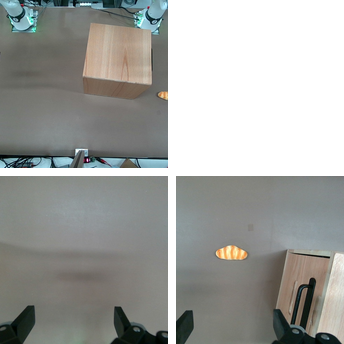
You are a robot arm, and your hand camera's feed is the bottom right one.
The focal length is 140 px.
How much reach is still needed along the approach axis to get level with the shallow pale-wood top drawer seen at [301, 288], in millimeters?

189

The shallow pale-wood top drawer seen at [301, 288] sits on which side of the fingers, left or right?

right

